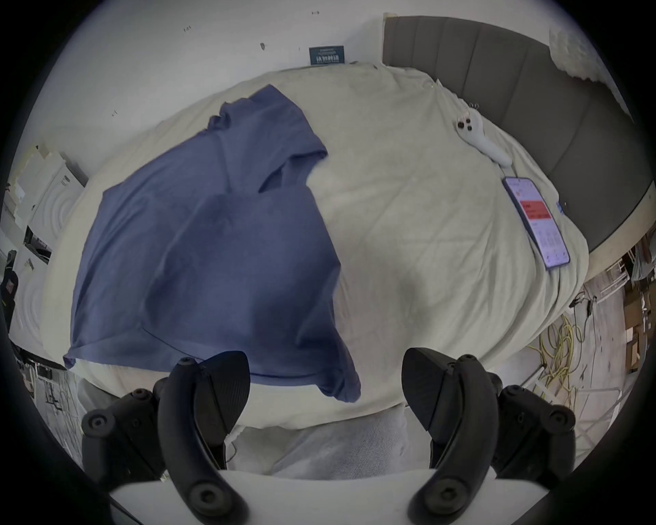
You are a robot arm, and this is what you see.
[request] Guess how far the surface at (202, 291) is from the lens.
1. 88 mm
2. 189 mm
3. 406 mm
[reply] 2.
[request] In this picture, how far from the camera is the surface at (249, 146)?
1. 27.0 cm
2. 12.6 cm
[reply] 1.
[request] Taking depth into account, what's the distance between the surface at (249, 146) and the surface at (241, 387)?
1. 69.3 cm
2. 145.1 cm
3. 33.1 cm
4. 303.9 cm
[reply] 3.
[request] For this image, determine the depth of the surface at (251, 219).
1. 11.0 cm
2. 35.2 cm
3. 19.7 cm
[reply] 3.
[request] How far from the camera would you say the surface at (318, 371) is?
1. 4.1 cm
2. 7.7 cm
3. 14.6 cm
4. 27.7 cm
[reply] 3.
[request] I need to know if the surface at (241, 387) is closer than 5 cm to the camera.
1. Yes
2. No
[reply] 2.
